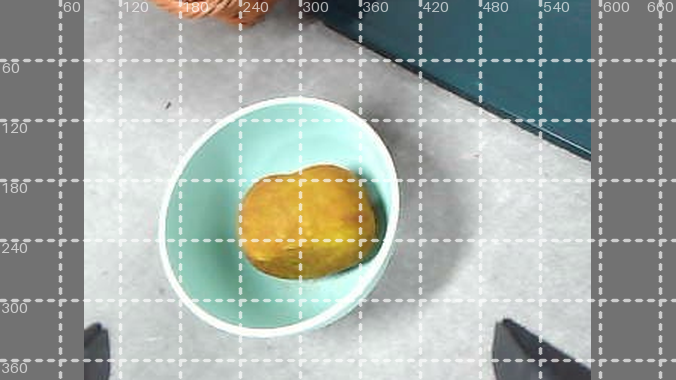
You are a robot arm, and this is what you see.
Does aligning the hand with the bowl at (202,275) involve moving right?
nope
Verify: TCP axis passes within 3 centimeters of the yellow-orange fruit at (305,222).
nope
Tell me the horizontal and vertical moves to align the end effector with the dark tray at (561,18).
14.0 centimeters to the right / 2.0 centimeters up
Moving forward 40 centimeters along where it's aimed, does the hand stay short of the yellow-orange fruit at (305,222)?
nope
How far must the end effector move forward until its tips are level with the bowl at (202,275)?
18.5 centimeters
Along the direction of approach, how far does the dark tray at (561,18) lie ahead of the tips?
27.1 centimeters
